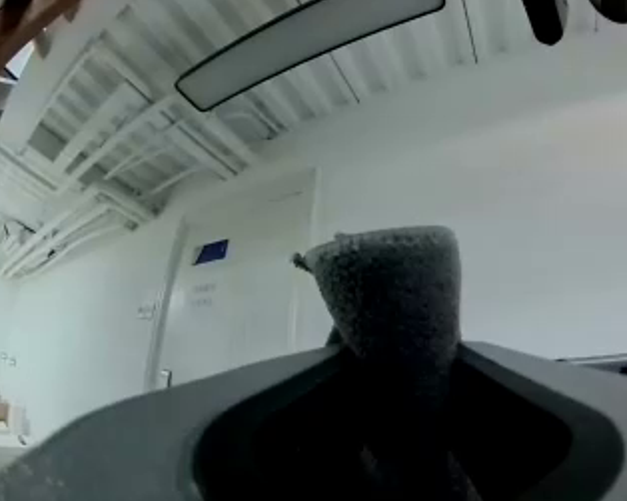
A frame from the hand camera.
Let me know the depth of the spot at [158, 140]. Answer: 6.7 ft
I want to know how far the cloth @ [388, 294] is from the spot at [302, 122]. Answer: 6.6 ft
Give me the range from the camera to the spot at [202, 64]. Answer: 4.0 ft
